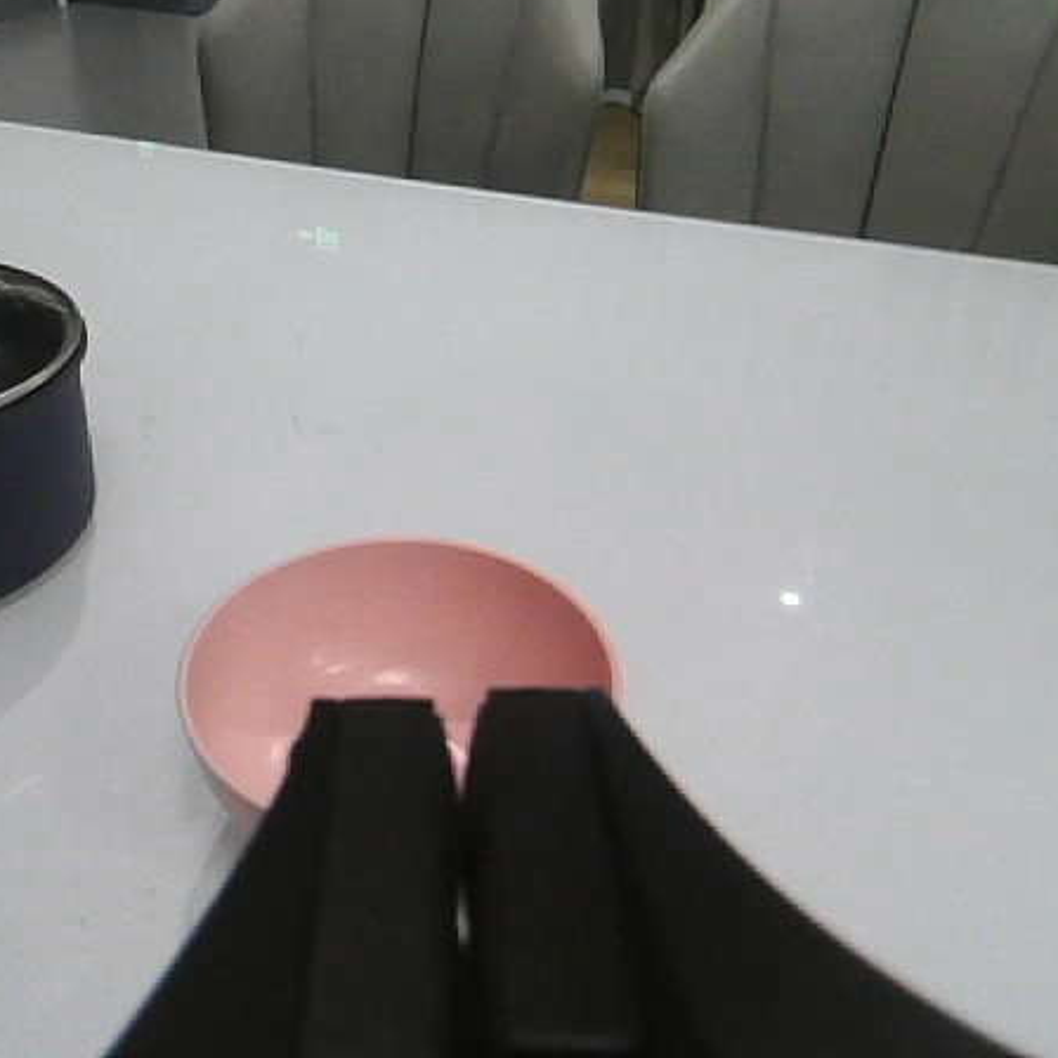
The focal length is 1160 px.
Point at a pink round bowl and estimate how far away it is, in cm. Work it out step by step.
Position in the image: (447, 622)
Opposite edges: (180, 709), (587, 611)
Size in the image = √((587 - 180)² + (709 - 611)²) = 419 px
Physical size ≈ 13.6 cm
Distance from the camera = focal length × physical size / size in the image = 1160 × 13.6 / 419 = 37.7 cm
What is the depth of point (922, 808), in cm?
39.3
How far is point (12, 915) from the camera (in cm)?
34.7
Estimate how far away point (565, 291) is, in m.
0.757
